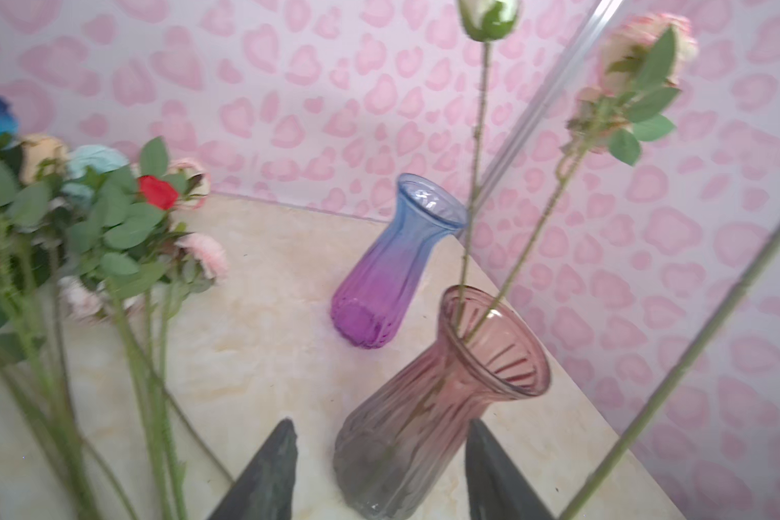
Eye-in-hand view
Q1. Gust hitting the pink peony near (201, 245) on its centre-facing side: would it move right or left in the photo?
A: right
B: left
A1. B

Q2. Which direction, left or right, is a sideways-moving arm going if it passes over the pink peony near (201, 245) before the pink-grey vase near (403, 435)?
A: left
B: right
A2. B

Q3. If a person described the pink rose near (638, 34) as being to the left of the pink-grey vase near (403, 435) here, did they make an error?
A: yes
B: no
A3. A

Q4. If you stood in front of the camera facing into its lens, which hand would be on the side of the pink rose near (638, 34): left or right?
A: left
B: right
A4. A

